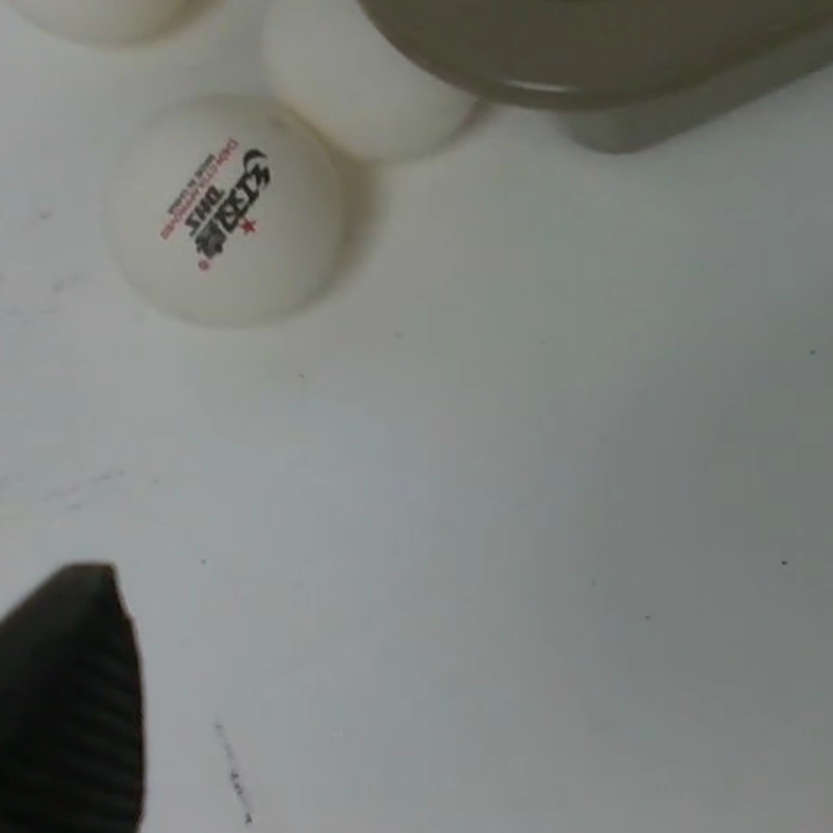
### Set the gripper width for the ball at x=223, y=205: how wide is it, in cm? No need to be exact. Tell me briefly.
The ball at x=223, y=205 has a width of 4 centimetres.

